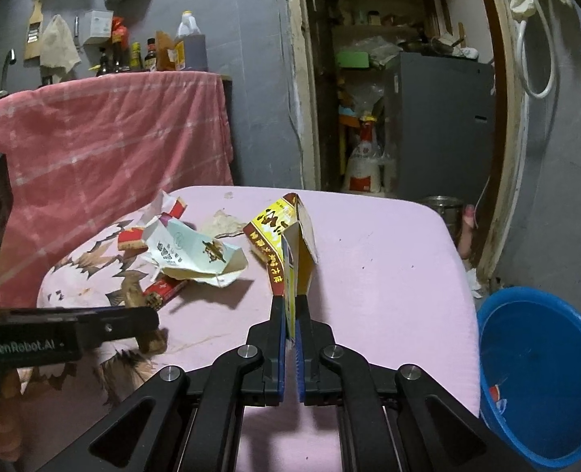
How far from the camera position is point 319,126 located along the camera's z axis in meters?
0.76

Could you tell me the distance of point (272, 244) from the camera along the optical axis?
198 millimetres

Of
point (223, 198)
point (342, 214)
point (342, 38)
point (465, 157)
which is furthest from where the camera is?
point (342, 38)

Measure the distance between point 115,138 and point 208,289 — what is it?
0.35 meters

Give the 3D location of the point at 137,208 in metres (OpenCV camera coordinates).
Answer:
(-0.283, -0.051, 0.397)

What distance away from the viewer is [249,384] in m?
0.07

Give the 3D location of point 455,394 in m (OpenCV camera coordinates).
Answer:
(0.087, 0.082, 0.089)

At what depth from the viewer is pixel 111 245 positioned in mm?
257

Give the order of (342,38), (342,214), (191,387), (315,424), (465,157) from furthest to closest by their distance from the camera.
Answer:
1. (342,38)
2. (465,157)
3. (342,214)
4. (315,424)
5. (191,387)

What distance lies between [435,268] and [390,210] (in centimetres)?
11.9

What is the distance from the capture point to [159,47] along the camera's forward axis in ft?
1.70

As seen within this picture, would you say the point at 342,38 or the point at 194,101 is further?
the point at 342,38

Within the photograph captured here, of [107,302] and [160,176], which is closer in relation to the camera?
[107,302]

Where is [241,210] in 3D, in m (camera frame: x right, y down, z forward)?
(-0.063, -0.032, 0.317)

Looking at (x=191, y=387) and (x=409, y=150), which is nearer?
(x=191, y=387)

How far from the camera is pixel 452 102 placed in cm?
79.0

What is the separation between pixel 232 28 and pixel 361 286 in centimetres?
83.5

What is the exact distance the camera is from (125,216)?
0.33m

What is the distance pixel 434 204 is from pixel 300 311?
38.00 inches

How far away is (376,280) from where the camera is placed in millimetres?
180

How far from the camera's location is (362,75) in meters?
1.48

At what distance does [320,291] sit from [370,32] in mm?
2005

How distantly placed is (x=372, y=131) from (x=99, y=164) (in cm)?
155.9
